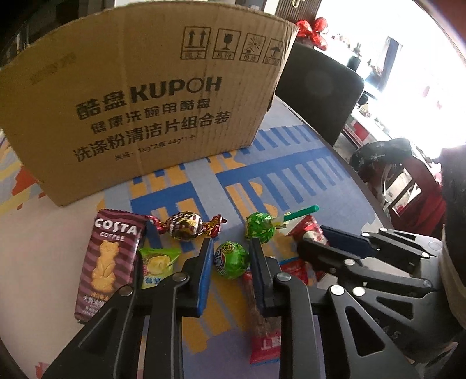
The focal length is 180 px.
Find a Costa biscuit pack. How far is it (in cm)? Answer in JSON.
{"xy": [118, 232], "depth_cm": 11.2}
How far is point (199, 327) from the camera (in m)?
0.10
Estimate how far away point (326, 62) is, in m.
0.43
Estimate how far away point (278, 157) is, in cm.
21.1
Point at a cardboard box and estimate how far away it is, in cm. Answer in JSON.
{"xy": [123, 94], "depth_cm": 8.2}
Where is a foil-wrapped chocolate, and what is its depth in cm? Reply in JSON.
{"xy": [183, 225], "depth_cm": 12.3}
